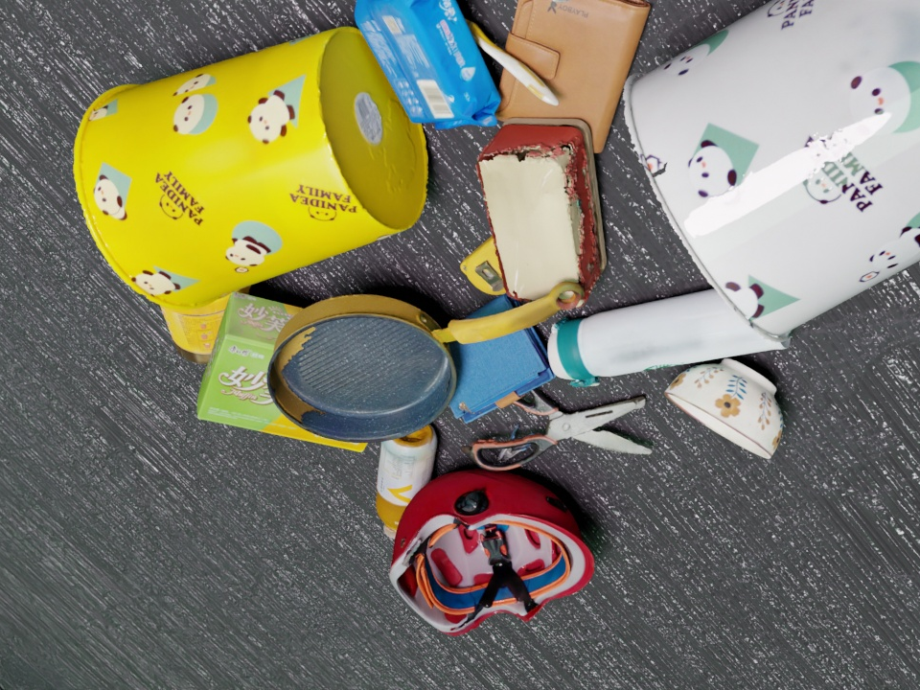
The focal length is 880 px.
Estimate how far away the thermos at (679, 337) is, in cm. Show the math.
Opposite edges: (549, 366), (758, 329)
True size across the view ≈ 20.3 cm
Size in pixels = √((758 − 549)² + (366 − 329)²) = 212 px
Depth = focal length × true size / size in pixels = 880 × 20.3 / 212 = 84.3 cm
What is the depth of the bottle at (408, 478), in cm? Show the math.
Opposite edges: (406, 435), (394, 536)
True size across the view ≈ 12.8 cm
Size in pixels = √((406 − 394)² + (536 − 435)²) = 102 px
Depth = focal length × true size / size in pixels = 880 × 12.8 / 102 = 110.4 cm
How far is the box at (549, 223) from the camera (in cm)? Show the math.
Opposite edges: (512, 123), (535, 300)
True size across the view ≈ 16.2 cm
Size in pixels = √((535 − 512)² + (300 − 123)²) = 178 px
Depth = focal length × true size / size in pixels = 880 × 16.2 / 178 = 80.1 cm
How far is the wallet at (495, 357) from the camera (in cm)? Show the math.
Opposite edges: (449, 405), (545, 353)
True size across the view ≈ 11.8 cm
Size in pixels = √((545 − 449)² + (405 − 353)²) = 109 px
Depth = focal length × true size / size in pixels = 880 × 11.8 / 109 = 95.3 cm
